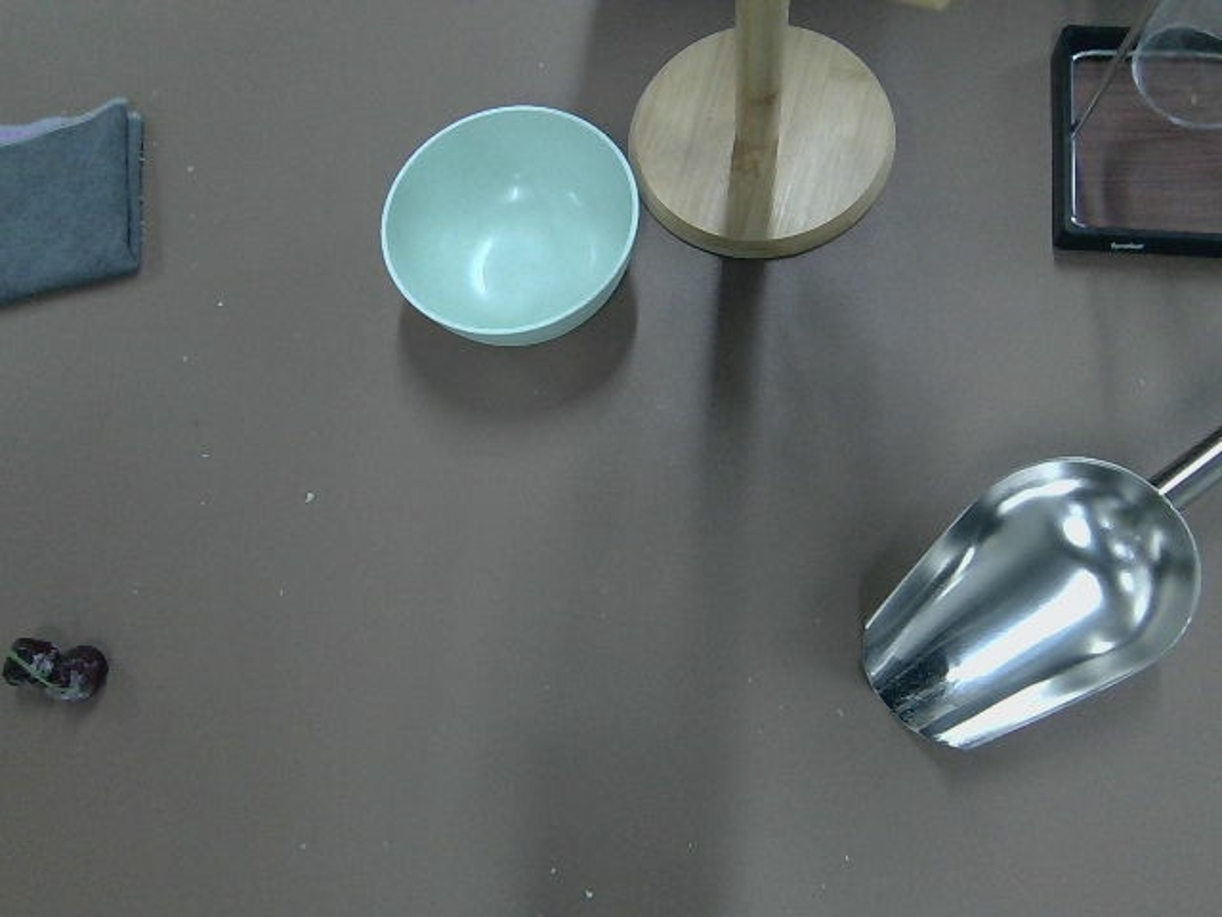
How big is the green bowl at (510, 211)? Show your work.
Physical size ~ 13.3 cm
Edge pixels: (382, 224), (636, 224)
Size in pixels = 636 - 382 = 254 px
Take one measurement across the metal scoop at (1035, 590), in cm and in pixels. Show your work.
Physical size ~ 15.2 cm
Edge pixels: (866, 669), (1185, 522)
Size in pixels = sqrt((1185 - 866)**2 + (669 - 522)**2) = 351 px
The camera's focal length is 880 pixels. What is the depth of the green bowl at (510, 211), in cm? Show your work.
Distance = focal length * physical size / size in pixels = 880 * 13.3 / 254 = 46.1 cm
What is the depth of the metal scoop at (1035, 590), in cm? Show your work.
Distance = focal length * physical size / size in pixels = 880 * 15.2 / 351 = 38.1 cm
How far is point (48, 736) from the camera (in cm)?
45.9
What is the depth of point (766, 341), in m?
0.478
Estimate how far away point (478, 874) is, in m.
0.416
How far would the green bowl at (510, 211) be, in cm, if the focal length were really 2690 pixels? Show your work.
Distance = focal length * physical size / size in pixels = 2690 * 13.3 / 254 = 140.9 cm
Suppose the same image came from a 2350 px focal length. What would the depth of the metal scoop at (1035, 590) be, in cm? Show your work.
Distance = focal length * physical size / size in pixels = 2350 * 15.2 / 351 = 101.8 cm
